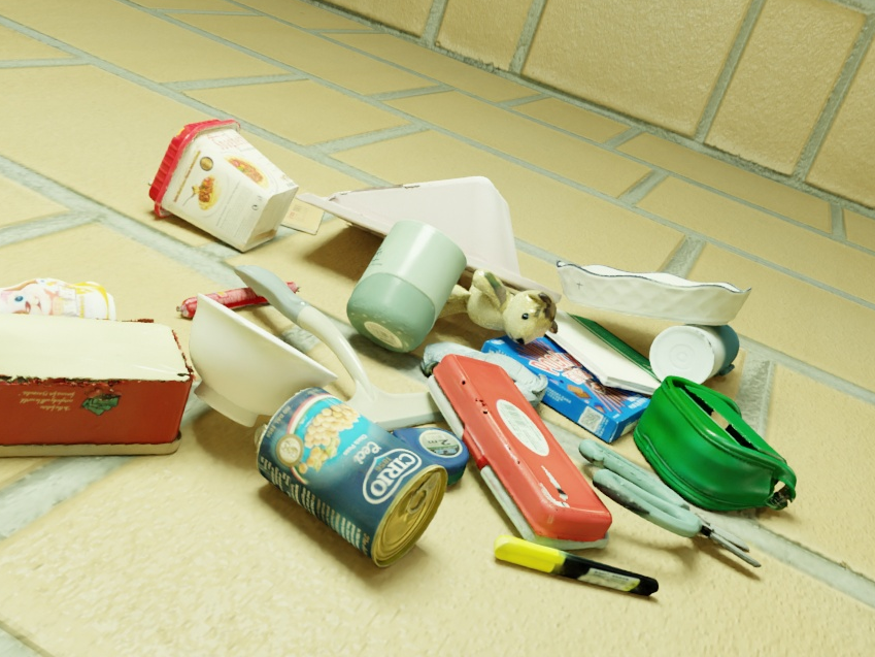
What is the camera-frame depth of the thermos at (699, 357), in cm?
103.7
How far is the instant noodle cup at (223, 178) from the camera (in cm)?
104.2
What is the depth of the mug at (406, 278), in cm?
91.5
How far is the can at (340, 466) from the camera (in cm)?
63.7
